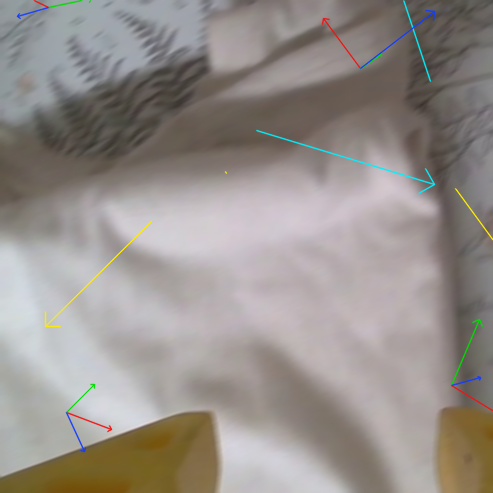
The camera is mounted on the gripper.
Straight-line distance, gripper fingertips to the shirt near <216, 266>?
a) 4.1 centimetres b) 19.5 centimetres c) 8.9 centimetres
c
